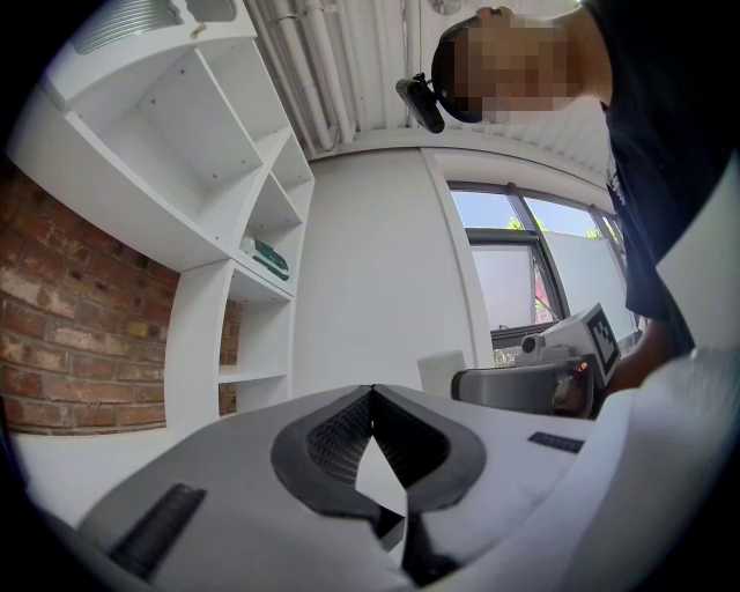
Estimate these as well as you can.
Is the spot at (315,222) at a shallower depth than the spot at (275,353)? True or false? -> False.
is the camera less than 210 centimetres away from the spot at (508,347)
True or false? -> True.
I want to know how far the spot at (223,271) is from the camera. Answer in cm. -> 31.8 centimetres.
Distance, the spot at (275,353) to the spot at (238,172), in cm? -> 61.3 centimetres.
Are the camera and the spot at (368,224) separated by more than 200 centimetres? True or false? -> False.
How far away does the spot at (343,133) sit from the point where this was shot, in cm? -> 106.0 centimetres.
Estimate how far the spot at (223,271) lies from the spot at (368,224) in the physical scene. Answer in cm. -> 93.4 centimetres.
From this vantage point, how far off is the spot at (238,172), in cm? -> 41.3 centimetres.
